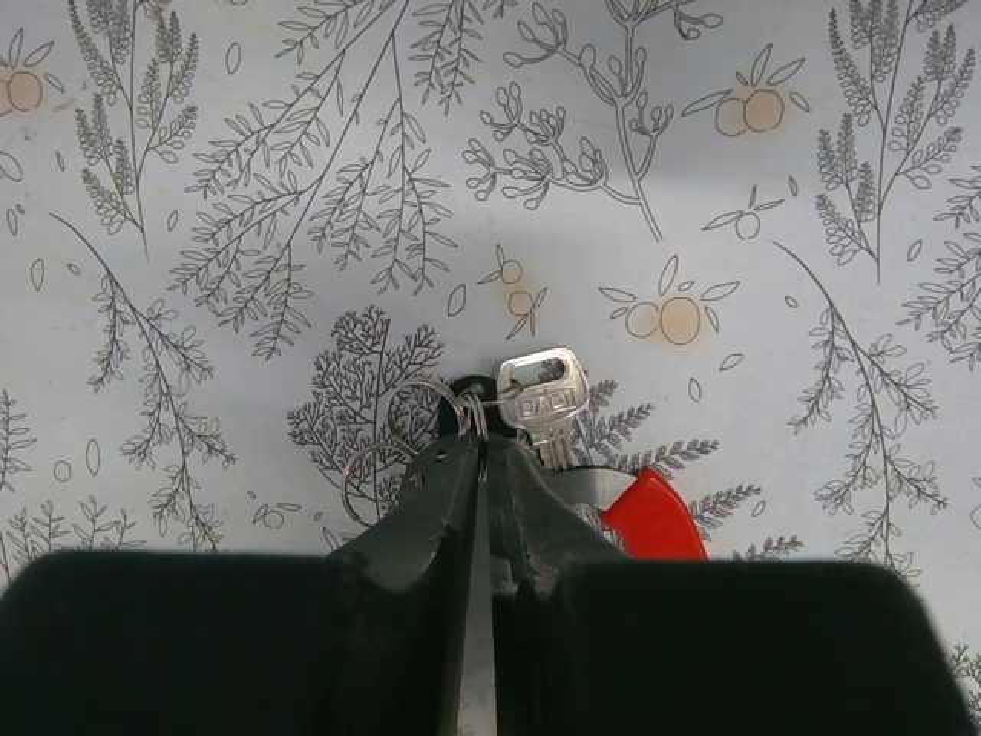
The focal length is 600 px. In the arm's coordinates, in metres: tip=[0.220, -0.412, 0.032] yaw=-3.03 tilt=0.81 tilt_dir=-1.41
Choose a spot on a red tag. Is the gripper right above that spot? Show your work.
Red tag: pixel (652, 517)
Where the gripper would land: (484, 436)
Gap right in the picture ≈ 0.047 m
Gap up in the picture ≈ -0.021 m
Picture right, in the arm's axes = (cos(yaw), sin(yaw)) = (cos(-3.03), sin(-3.03)) = (-0.994, -0.111)
Picture up, in the arm's axes = (-sin(yaw), cos(yaw)) = (0.111, -0.994)
Move = gap right × picture right + gap up × picture up = 0.047 × (-0.994, -0.111) + (-0.021) × (0.111, -0.994) = (-0.049, 0.016) m
New position = tip + move = (0.220, -0.412) + (-0.049, 0.016) = (0.171, -0.396) m
Length of the move = √((-0.049)² + 0.016²) = 0.052 m
Lined up (within 0.02 m)? 0.052 ≥ 0.02, so no
